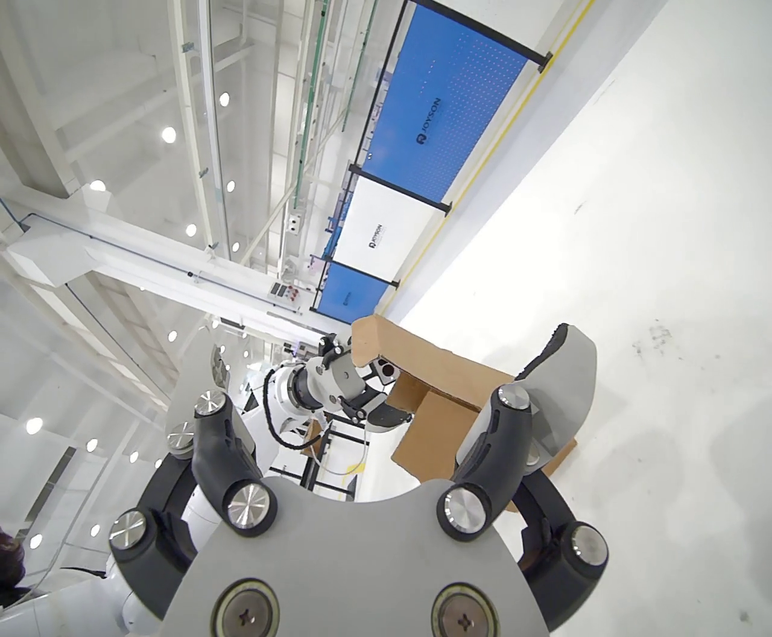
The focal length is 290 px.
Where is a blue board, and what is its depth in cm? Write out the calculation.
Pixel: (451, 80)
Edge pixels: (389, 86), (484, 129)
Span in the image = sqrt((484 - 389)**2 + (129 - 86)**2) = 104 px
Real span ~ 82.2 cm
Depth = focal length * real span / span in the image = 290 * 82.2 / 104 = 229.2 cm
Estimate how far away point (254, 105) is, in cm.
396.5
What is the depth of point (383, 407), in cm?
31.9
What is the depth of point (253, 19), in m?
3.35
